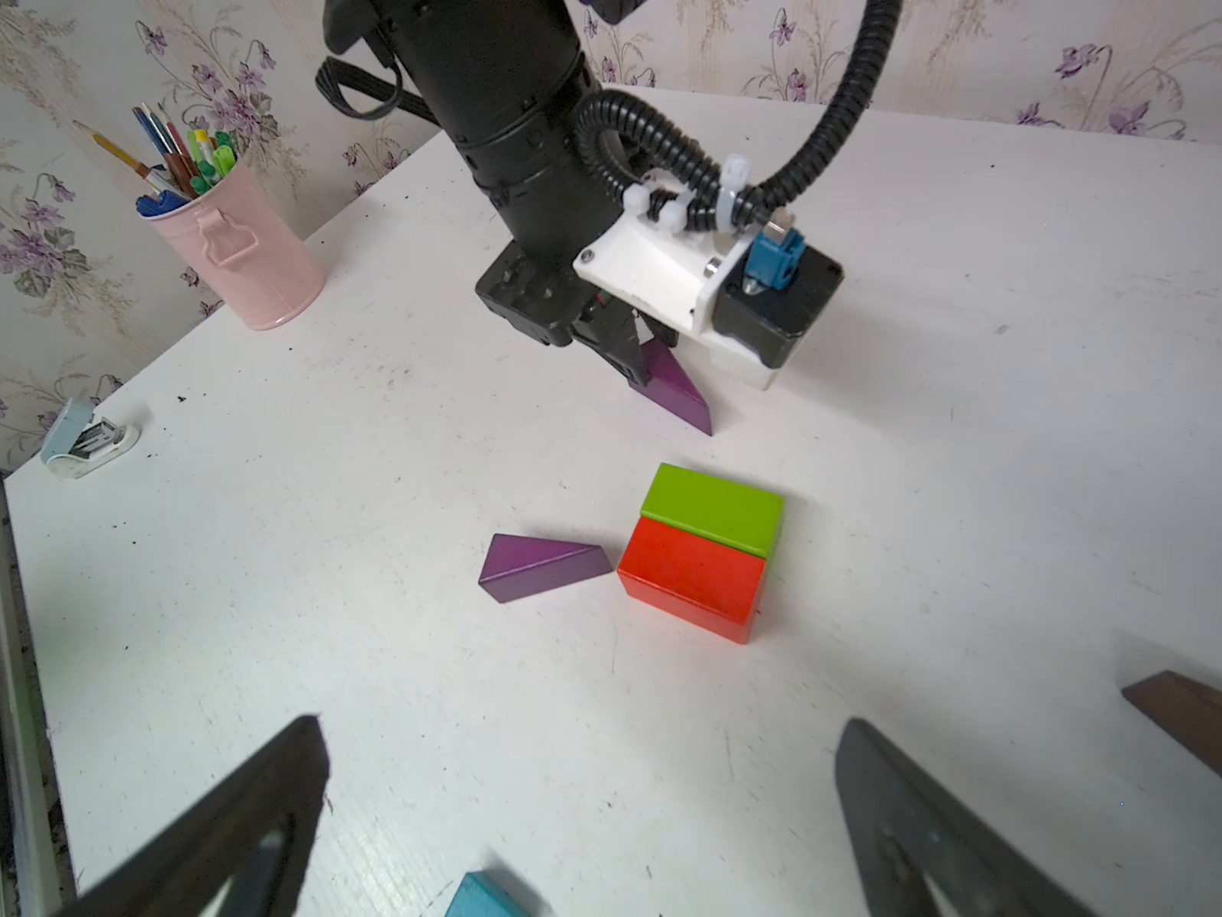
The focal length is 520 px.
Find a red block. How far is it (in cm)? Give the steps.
Location: (687, 575)
Endpoints: (624, 556), (756, 602)
Size in pixels = √((756 - 624)² + (602 - 556)²) = 140 px
Actual size ≈ 5.9 cm
Depth = focal length · actual size / size in pixels = 520 · 5.9 / 140 = 21.9 cm
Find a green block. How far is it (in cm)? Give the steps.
Location: (733, 513)
Endpoints: (651, 487), (777, 529)
Size in pixels = √((777 - 651)² + (529 - 487)²) = 133 px
Actual size ≈ 6.0 cm
Depth = focal length · actual size / size in pixels = 520 · 6.0 / 133 = 23.5 cm
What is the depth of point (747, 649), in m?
0.232
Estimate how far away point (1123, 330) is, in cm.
26.6
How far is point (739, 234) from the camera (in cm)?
18.4
